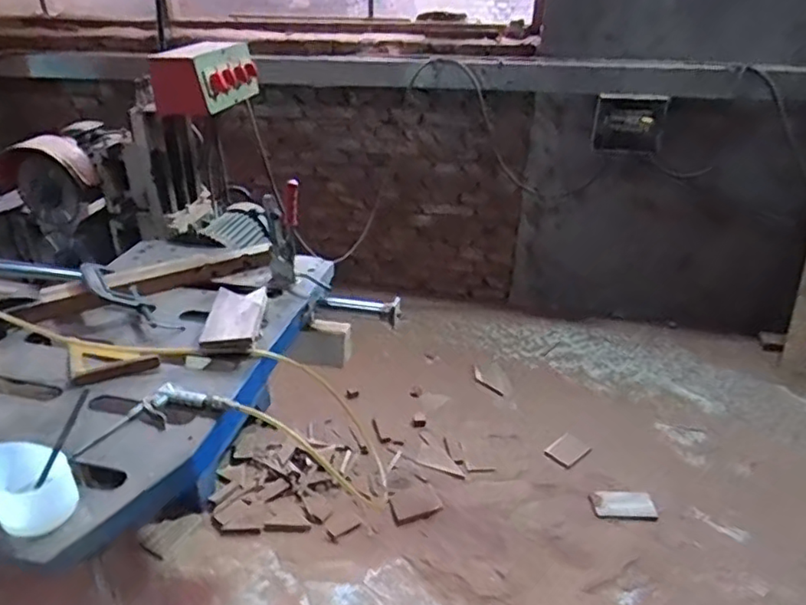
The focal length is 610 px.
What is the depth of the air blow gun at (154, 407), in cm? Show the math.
Edges: (70, 457), (235, 403)
Real size ≈ 27.6 cm
Apparent size = √((235 - 70)² + (457 - 403)²) = 174 px
Depth = focal length × real size / apparent size = 610 × 27.6 / 174 = 96.8 cm
